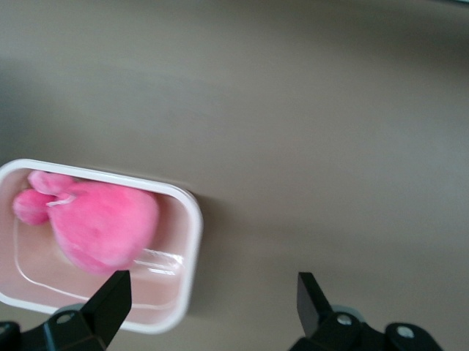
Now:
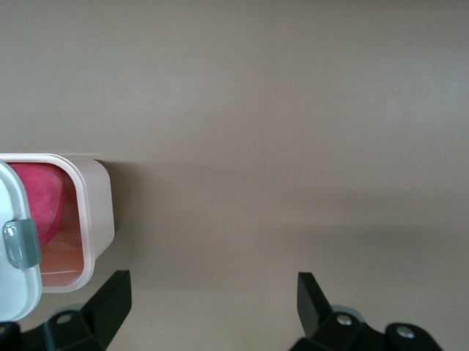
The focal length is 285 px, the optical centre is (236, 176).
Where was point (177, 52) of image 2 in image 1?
[296, 100]
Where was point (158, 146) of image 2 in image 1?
[255, 186]
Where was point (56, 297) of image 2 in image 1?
hidden
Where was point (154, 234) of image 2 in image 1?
[229, 274]
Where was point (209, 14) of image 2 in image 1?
[336, 71]
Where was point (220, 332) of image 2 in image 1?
out of view
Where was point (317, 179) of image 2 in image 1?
[407, 248]
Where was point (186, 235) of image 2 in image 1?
[262, 281]
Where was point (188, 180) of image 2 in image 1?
[278, 226]
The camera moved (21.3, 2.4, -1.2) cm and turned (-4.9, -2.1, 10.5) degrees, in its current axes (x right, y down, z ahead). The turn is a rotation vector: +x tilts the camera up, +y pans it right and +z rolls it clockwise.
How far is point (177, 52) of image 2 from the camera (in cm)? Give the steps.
In image 1: (296, 100)
Lens distortion: small
With the camera's turn undone = (296, 100) rotated by (4.9, 2.1, -10.5) degrees = (291, 62)
Disparity in x = 291 − 177 = 114 px
Pixels from centre = 291 − 236 = 55 px
Depth = (focal length × move right − pixels from centre × move ahead) / disparity = (285 × 21.3 − 55 × (-1.2)) / 114 = (6070.5 − (-66)) / 114 = 6136.5 / 114 = 53.8 cm
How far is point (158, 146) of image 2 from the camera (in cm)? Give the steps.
In image 1: (255, 186)
Lens distortion: small
With the camera's turn undone = (255, 186) rotated by (4.9, 2.1, -10.5) degrees = (265, 157)
Disparity in x = 265 − 158 = 107 px
Pixels from centre = 265 − 236 = 29 px
Depth = (focal length × move right − pixels from centre × move ahead) / disparity = (285 × 21.3 − 29 × (-1.2)) / 107 = (6070.5 − (-34.8)) / 107 = 6105.3 / 107 = 57.1 cm
